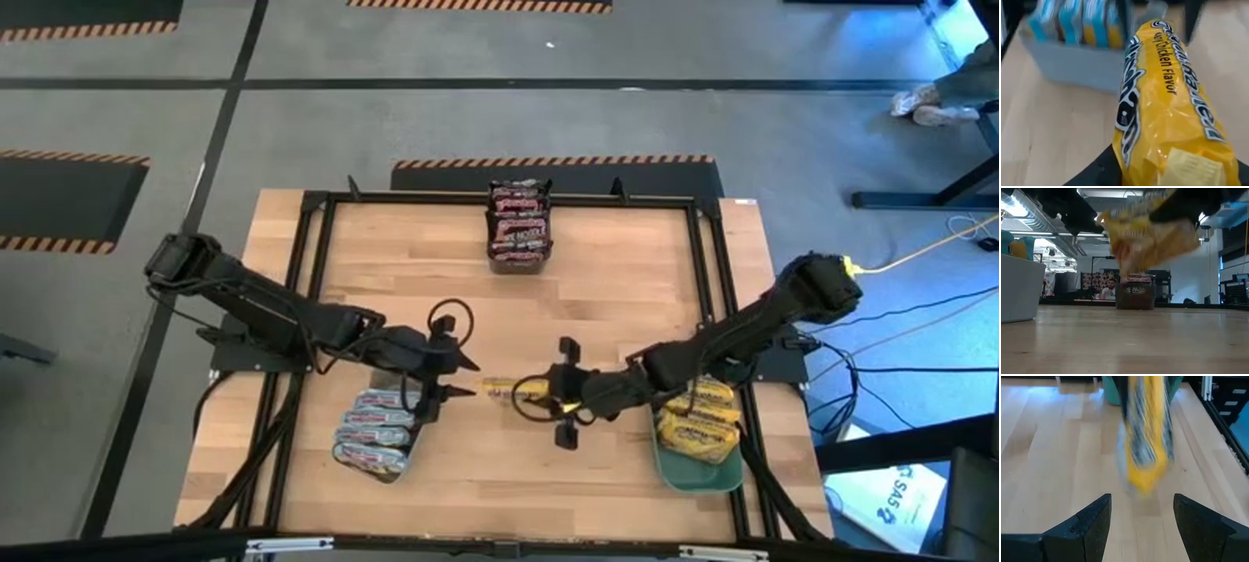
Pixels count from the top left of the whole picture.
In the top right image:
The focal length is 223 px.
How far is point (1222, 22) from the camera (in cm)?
44.6
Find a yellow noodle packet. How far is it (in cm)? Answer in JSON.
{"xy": [1174, 136], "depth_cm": 6.4}
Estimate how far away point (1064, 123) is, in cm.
30.6
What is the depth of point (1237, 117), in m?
0.300
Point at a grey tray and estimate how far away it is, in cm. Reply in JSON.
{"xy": [1073, 65], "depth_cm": 31.3}
